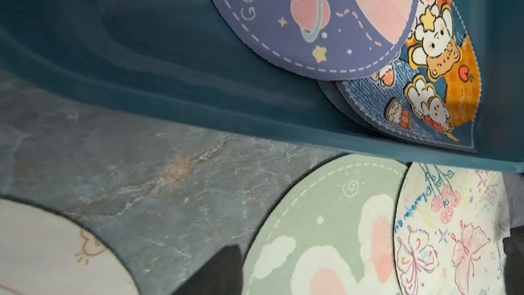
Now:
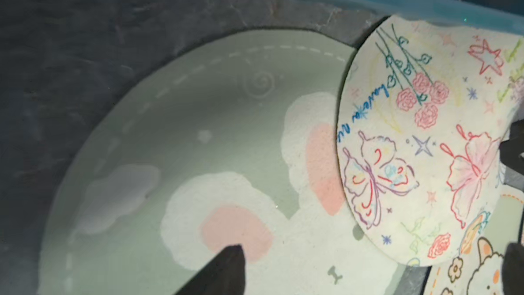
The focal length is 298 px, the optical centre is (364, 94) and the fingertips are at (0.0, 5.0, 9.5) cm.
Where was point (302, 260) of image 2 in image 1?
out of view
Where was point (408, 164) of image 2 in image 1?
[434, 249]
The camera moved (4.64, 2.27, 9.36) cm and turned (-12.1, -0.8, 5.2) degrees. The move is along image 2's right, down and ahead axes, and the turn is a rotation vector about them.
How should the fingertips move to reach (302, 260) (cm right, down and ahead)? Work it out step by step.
Same point in image 1: out of view, so can't triangulate
Depth ≈ 15.7 cm
Right of the camera ≈ -3.3 cm
Down from the camera ≈ 8.2 cm
Offset = (right, down, depth) - fingertips = (-3.3, 8.2, 15.7) - (0.0, 5.0, 9.5) = (-3.3, 3.2, 6.2) cm
Is that point where the fingertips would close? no
